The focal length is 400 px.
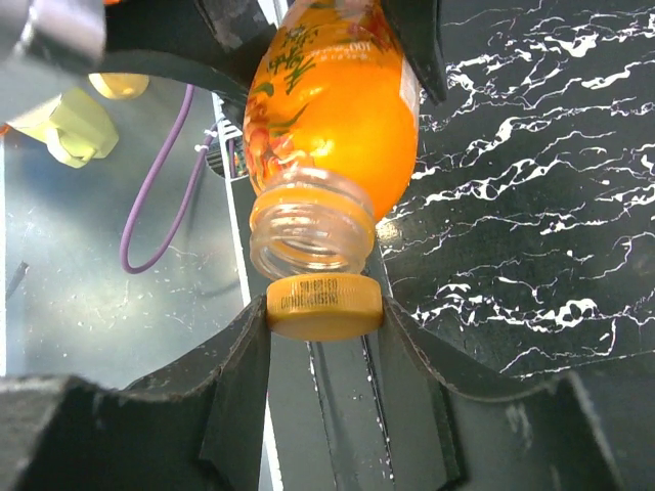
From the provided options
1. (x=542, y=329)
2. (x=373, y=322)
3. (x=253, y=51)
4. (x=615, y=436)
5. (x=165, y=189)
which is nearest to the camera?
(x=615, y=436)

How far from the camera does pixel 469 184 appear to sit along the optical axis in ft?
1.52

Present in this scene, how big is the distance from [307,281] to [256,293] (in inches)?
14.44

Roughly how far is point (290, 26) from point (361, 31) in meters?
0.03

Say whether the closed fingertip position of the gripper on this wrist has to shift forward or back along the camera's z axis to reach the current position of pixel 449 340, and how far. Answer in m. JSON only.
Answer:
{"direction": "forward", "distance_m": 0.282}

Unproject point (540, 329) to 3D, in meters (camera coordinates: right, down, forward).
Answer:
(0.220, 0.084, 0.418)

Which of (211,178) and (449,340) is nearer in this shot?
(449,340)

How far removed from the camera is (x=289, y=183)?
0.12 m

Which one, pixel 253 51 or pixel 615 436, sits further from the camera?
pixel 253 51

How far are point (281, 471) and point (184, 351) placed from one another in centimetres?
17.6

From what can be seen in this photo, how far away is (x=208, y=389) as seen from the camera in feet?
0.21

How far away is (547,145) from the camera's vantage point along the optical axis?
17.99 inches

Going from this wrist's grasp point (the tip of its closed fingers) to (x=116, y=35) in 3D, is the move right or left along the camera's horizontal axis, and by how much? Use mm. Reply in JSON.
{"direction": "left", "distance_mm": 57}

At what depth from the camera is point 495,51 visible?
0.49 meters

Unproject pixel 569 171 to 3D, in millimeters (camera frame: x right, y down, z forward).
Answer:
(268, -88, 447)

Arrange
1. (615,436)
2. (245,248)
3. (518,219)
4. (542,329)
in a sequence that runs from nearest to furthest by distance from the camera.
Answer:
(615,436)
(542,329)
(518,219)
(245,248)

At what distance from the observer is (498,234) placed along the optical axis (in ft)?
1.46

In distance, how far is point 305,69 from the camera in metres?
0.13

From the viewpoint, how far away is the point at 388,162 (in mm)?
130

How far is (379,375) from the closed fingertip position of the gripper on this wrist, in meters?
0.32

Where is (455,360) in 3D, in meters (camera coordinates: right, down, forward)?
(0.026, 0.023, 0.084)

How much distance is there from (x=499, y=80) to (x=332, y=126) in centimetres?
44.7

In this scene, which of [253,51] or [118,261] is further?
[118,261]

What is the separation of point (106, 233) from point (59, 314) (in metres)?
0.12

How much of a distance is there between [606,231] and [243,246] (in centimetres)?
41.0

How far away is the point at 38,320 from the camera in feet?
1.73

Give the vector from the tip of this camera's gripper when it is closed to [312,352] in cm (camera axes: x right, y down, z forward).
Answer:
(-2.0, 9.6, 30.3)
